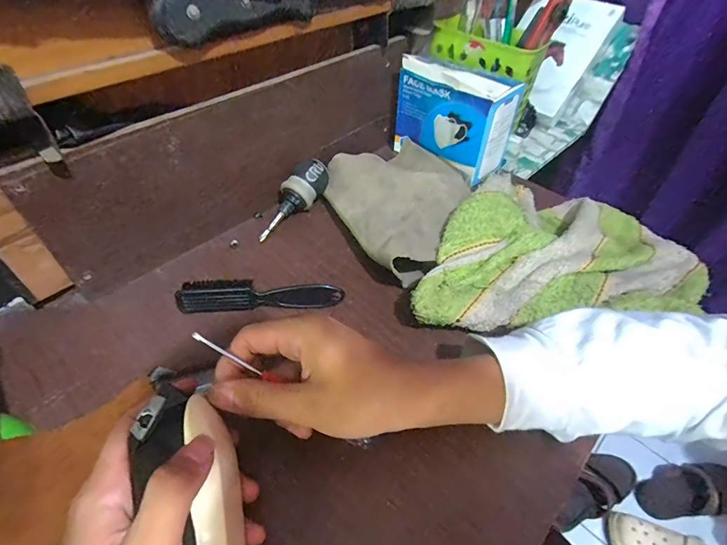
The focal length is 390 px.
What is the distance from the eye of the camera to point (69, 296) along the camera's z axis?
0.354 meters

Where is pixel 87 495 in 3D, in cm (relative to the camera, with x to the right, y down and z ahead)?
(-12.7, 10.2, 18.0)

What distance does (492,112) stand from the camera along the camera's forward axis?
1.346 ft

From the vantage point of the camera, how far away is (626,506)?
38.14 inches

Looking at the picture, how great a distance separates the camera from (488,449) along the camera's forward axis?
0.267 meters

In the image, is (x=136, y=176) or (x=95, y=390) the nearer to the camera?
(x=95, y=390)

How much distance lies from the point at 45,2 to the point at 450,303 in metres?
0.329

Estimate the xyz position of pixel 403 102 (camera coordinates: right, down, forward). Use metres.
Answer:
(0.050, -0.210, 0.486)

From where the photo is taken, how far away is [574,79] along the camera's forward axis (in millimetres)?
637

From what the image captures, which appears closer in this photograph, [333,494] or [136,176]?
[333,494]

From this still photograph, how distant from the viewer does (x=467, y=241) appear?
1.163ft

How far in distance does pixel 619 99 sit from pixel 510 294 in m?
0.607

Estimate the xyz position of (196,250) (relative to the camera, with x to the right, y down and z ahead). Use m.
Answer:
(-0.170, -0.022, 0.398)

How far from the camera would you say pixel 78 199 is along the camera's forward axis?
0.984ft

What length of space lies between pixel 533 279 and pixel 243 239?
11.17 inches

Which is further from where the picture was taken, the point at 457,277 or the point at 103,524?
the point at 457,277

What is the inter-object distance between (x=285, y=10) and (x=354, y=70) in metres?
0.138

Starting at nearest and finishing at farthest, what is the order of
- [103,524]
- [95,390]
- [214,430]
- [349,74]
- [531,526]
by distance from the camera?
[103,524]
[214,430]
[531,526]
[95,390]
[349,74]

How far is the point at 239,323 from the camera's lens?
0.340 m

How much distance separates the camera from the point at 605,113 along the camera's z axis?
73.1 cm

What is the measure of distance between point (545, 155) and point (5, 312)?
684 millimetres

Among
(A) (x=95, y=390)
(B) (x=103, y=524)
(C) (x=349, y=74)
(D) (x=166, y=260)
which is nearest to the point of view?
(B) (x=103, y=524)

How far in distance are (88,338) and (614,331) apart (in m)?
0.401
